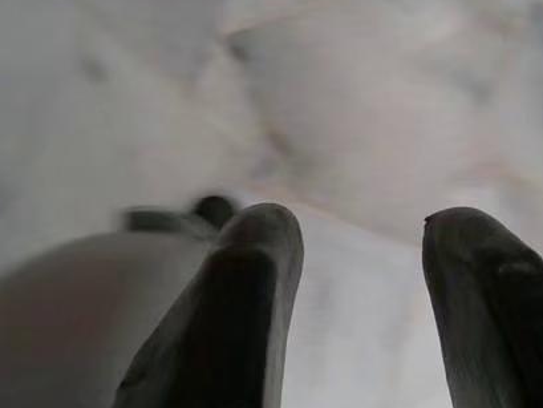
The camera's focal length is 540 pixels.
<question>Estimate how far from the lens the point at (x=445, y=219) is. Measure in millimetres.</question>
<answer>88mm</answer>
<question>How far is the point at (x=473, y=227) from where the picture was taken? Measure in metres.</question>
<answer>0.080m</answer>
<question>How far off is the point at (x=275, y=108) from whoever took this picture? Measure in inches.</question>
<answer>24.3in</answer>
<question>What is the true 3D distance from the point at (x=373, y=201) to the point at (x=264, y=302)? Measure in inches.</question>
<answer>22.4in</answer>
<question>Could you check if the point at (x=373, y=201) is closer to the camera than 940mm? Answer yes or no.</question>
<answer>Yes</answer>
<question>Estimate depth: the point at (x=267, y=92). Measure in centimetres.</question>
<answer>61.7cm</answer>
